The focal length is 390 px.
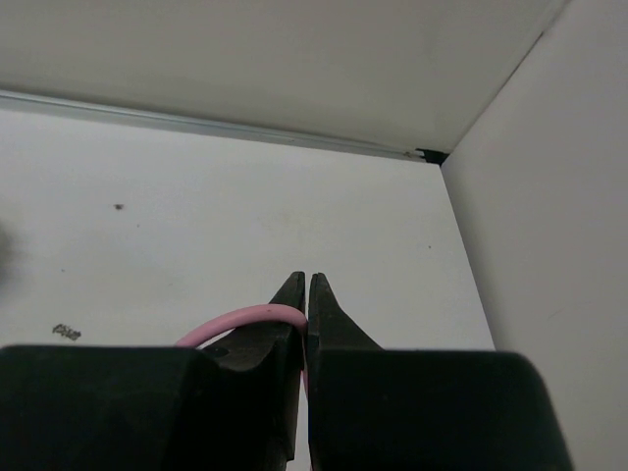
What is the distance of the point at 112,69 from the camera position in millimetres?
546

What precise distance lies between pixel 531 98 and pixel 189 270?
0.531 metres

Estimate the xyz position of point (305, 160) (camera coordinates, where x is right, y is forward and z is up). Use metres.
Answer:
(-0.028, 0.638, 0.120)

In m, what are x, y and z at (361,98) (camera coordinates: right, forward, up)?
(0.063, 0.622, 0.217)

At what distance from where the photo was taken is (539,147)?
1.735 ft

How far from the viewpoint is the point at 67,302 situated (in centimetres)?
43.1

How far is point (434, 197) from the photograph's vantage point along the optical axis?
68.0 centimetres

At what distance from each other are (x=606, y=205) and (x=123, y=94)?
0.672 metres

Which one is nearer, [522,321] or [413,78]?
[522,321]

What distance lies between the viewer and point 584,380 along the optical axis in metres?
0.438

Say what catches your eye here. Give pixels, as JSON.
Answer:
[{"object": "pink cable", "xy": [240, 319]}]

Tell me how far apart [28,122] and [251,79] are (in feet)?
1.037

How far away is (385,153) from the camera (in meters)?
0.711

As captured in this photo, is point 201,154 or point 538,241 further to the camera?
point 201,154

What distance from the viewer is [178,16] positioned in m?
0.484

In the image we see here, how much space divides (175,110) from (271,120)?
0.155m

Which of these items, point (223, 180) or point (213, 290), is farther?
point (223, 180)

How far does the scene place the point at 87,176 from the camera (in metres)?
0.515
